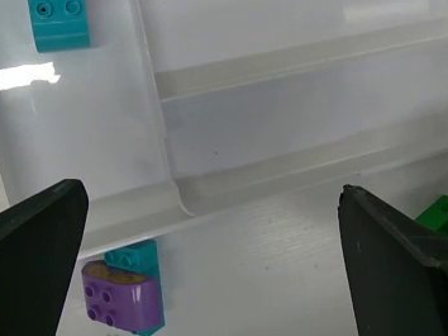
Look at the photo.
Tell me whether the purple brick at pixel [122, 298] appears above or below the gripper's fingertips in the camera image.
The purple brick at pixel [122, 298] appears below the gripper's fingertips in the camera image.

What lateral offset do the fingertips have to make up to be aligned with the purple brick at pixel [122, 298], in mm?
From here, 61mm to the left.

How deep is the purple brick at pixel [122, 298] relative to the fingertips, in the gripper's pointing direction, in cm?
Approximately 3.8cm.

